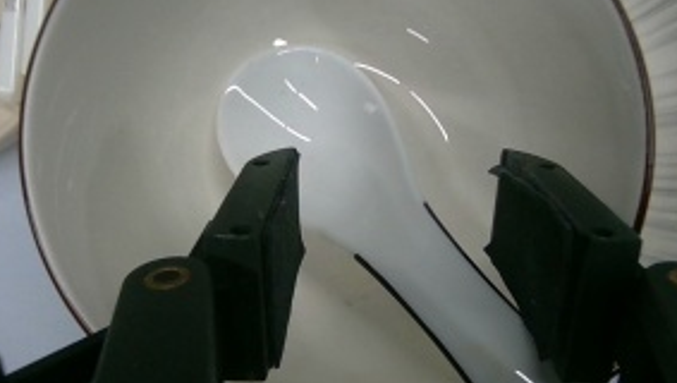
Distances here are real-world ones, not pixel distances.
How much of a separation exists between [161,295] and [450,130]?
0.110 m

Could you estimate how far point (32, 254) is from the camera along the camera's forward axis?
163 millimetres

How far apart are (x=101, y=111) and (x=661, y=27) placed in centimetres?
15.4

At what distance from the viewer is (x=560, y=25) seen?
0.111 meters

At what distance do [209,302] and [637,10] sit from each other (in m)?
0.153

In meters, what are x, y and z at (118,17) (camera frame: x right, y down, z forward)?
(-0.046, -0.036, 0.109)

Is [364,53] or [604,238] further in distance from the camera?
[364,53]

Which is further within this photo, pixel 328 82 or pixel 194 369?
pixel 328 82

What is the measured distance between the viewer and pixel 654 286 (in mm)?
66

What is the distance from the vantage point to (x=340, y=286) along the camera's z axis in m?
0.155

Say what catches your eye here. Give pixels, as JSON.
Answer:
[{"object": "glossy white spoon", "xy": [374, 209]}, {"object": "white bowl", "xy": [482, 84]}]

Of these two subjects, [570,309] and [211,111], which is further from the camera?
[211,111]

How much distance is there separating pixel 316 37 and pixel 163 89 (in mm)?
46

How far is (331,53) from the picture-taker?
148mm

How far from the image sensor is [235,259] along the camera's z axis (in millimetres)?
73

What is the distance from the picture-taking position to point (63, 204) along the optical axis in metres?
0.104

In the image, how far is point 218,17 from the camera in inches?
5.17

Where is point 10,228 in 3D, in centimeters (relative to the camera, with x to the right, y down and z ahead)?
(-10.2, 1.1, 16.4)
